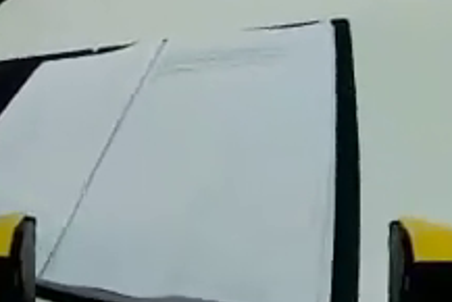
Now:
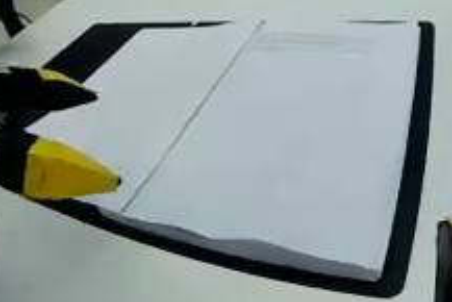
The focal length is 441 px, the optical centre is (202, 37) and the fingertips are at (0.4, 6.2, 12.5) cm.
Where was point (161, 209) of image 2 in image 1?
[79, 270]
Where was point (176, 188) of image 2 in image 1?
[92, 244]
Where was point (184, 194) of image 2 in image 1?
[102, 250]
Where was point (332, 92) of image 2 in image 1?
[246, 112]
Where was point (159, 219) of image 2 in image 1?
[79, 281]
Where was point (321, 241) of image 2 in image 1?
[259, 292]
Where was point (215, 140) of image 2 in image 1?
[128, 183]
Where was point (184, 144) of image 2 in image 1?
[95, 192]
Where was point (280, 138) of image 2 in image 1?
[196, 172]
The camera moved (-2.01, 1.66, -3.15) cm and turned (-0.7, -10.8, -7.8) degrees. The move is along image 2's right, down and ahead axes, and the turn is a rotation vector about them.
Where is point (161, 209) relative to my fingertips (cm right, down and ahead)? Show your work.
In image 1: (79, 270)
Lens distortion: too large to triangulate
Depth ~ 29.8 cm
Right of the camera ~ -3.0 cm
Down from the camera ~ 12.3 cm
Offset = (right, down, depth) - fingertips = (-3.0, 12.3, 29.8) - (0.4, 6.2, 12.5) = (-3.4, 6.1, 17.3) cm
Is that point where the fingertips would close? no
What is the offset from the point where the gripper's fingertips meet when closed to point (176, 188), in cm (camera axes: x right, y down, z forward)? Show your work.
In image 1: (92, 244)
Lens distortion: too large to triangulate
Depth ~ 31.4 cm
Right of the camera ~ -2.0 cm
Down from the camera ~ 11.2 cm
Offset = (right, down, depth) - fingertips = (-2.0, 11.2, 31.4) - (0.4, 6.2, 12.5) = (-2.4, 5.0, 18.9) cm
Is that point where the fingertips would close? no
